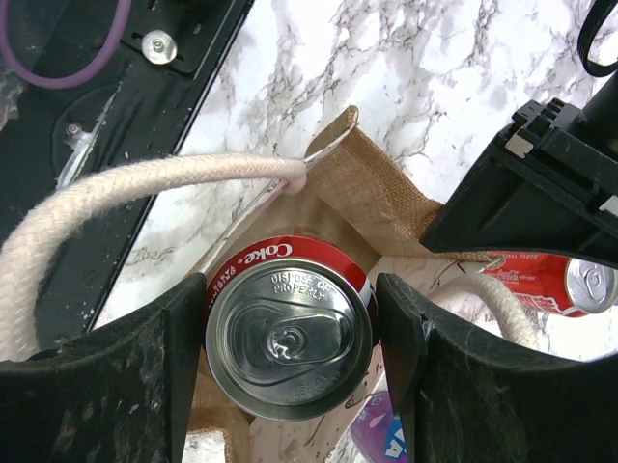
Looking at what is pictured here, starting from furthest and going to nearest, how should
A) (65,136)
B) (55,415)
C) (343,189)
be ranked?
(65,136) > (343,189) > (55,415)

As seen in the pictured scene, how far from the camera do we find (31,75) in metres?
0.299

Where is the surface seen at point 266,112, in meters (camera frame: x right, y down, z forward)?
(-0.041, -0.112, 0.353)

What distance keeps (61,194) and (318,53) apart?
326mm

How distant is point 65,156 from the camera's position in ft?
1.017

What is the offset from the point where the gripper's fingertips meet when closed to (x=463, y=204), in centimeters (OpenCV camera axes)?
(8.9, -3.4, 5.7)

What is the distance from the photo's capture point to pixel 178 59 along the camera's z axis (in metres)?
0.334

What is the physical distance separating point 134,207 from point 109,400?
0.284 metres

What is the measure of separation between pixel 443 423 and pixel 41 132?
358mm

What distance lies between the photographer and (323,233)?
35.4 centimetres

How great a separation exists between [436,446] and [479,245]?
5.99 inches

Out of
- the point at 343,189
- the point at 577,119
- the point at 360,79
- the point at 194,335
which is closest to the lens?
the point at 194,335

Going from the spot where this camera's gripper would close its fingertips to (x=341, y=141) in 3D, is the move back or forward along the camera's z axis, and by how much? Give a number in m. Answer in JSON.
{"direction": "forward", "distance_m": 0.067}

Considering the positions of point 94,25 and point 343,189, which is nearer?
point 343,189

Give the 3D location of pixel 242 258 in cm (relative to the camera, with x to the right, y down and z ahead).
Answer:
(-2.2, 0.8, 12.6)

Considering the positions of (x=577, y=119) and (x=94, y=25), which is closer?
(x=577, y=119)

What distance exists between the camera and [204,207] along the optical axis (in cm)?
33.7

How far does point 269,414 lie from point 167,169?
8.3cm

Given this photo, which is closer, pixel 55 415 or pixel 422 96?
pixel 55 415

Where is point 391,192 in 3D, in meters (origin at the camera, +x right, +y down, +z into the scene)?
(0.048, -0.024, 0.226)

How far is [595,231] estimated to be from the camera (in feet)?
0.559

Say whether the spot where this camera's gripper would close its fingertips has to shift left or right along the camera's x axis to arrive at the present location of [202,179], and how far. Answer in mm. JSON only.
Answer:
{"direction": "left", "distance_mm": 29}

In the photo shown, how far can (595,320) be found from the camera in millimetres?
434

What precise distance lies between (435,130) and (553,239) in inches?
9.21

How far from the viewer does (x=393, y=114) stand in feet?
1.255

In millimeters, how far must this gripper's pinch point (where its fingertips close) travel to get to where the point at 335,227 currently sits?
209

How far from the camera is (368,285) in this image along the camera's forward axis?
129 mm
